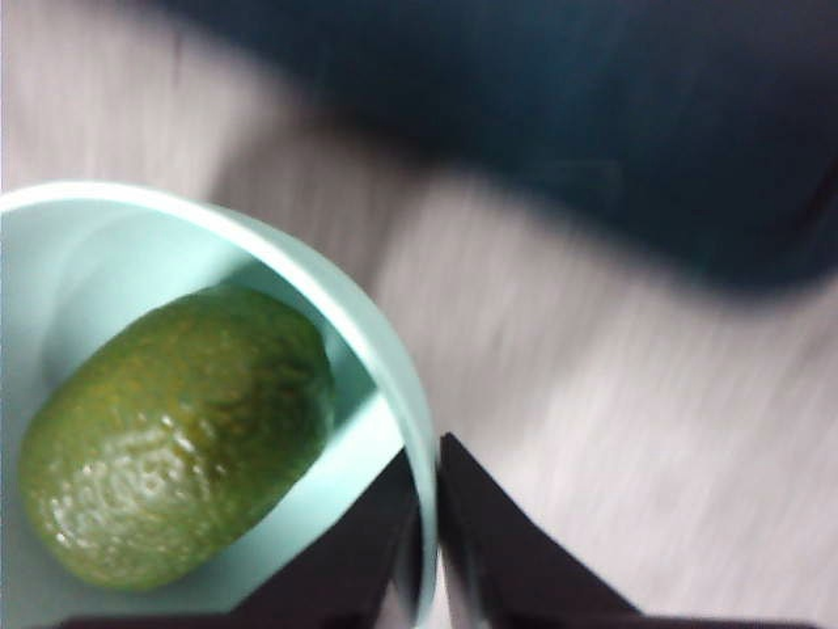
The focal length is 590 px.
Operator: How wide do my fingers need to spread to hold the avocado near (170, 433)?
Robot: About 48 millimeters.
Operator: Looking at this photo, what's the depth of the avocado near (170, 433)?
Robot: About 111 millimeters.
